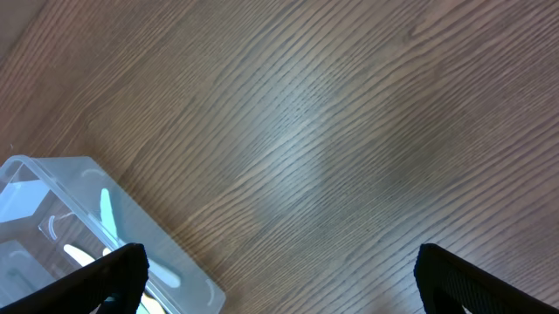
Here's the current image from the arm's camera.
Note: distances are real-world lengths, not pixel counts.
- Straight-line distance, the spot at (524, 127) to the spot at (79, 221)?
- Roughly 23.8in.
- Find the distance between the spot at (537, 133) and the spot at (176, 274).
- Roughly 18.7in.
- Depth estimate for the spot at (203, 59), please.
- Roughly 14.5in.
